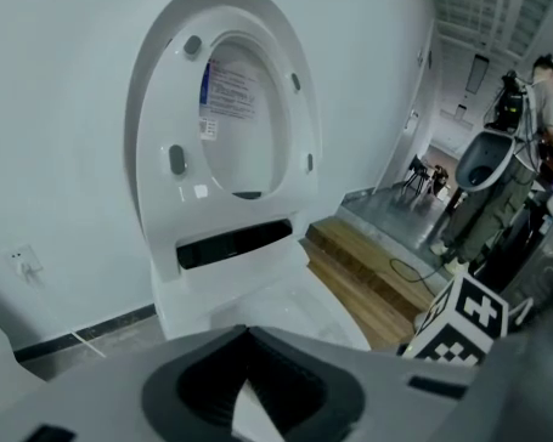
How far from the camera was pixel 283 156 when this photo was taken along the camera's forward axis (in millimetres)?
401

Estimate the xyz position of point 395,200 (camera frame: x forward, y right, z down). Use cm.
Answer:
(223.9, 154.8, -27.5)

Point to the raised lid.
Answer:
[225, 107]

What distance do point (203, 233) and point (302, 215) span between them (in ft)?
0.900

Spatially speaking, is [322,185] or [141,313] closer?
[141,313]

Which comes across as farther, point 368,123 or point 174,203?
point 368,123

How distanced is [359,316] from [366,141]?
1067mm

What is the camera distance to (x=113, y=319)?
1.454 feet

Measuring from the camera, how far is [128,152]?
170 millimetres

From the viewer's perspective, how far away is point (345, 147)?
991 mm

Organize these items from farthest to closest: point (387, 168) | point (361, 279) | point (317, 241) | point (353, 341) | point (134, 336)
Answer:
1. point (387, 168)
2. point (317, 241)
3. point (361, 279)
4. point (134, 336)
5. point (353, 341)

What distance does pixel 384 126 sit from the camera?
1.294m

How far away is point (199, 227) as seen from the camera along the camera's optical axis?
0.273m

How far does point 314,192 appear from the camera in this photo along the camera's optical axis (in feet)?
1.492

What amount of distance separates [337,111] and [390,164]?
1.717 meters

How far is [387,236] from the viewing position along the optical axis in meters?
1.220

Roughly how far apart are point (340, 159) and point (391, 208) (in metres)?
1.238

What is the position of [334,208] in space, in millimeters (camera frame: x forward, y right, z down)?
(1380, 439, -98)
